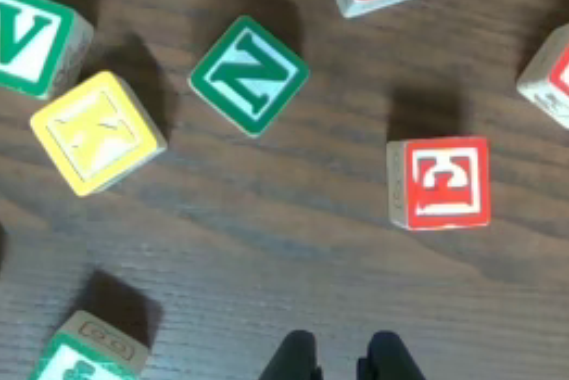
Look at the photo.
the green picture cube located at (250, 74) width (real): 1.2 in
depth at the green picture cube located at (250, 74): 9.1 in
